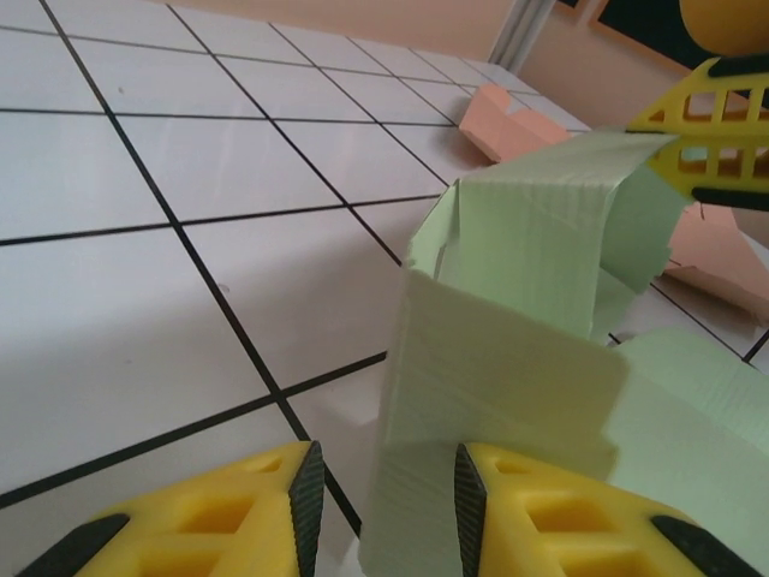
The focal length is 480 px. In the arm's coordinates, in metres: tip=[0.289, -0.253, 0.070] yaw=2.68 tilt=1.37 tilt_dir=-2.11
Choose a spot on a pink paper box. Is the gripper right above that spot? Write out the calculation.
Pink paper box: at (502, 135)
Where the gripper would land: (373, 487)
Offset right in the picture ≈ 0.130 m
Offset up in the picture ≈ 0.389 m
Picture right, in the arm's axes = (cos(yaw), sin(yaw)) = (cos(2.68), sin(2.68)) = (-0.895, 0.445)
Picture up, in the arm's axes = (-sin(yaw), cos(yaw)) = (-0.445, -0.895)
Move = offset right × picture right + offset up × picture up = 0.130 × (-0.895, 0.445) + 0.389 × (-0.445, -0.895) = (-0.289, -0.290) m
New position = tip + move = (0.289, -0.253) + (-0.289, -0.290) = (0.000, -0.543) m
Length of the move = √((-0.289)² + (-0.290)²) = 0.409 m
Lined up (within 0.02 m)? 0.409 ≥ 0.02, so no
